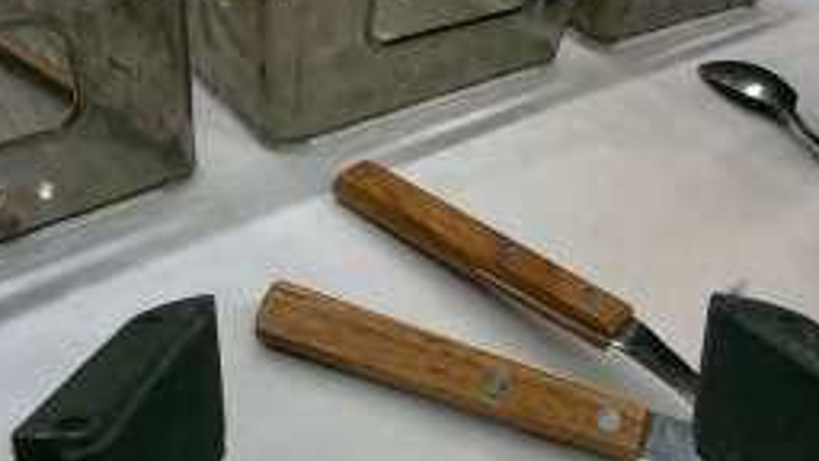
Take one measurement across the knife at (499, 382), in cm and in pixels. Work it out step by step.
Actual size ≈ 1.4 cm
Edges: (489, 415), (507, 361)
Apparent size = √((507 − 489)² + (415 − 361)²) = 57 px
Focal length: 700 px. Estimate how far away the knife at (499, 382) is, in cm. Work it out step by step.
Distance = focal length × actual size ÷ apparent size = 700 × 1.4 ÷ 57 = 17.2 cm
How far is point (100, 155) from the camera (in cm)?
19.0
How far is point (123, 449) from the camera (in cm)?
6.6
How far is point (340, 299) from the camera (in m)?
0.194
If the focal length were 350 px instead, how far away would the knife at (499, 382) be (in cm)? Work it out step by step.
Distance = focal length × actual size ÷ apparent size = 350 × 1.4 ÷ 57 = 8.6 cm
